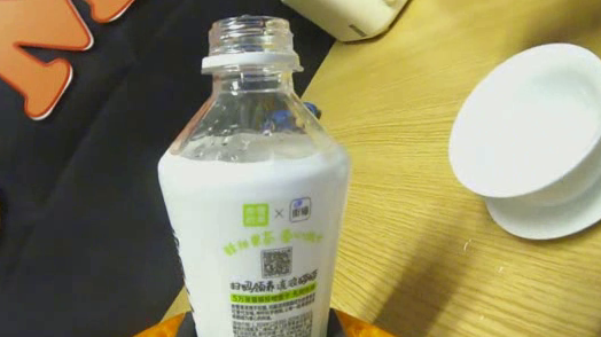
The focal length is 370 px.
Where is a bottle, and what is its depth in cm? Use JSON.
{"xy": [252, 165], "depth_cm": 8.8}
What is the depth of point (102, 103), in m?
0.545
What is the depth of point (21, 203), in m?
0.522
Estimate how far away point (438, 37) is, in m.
0.328
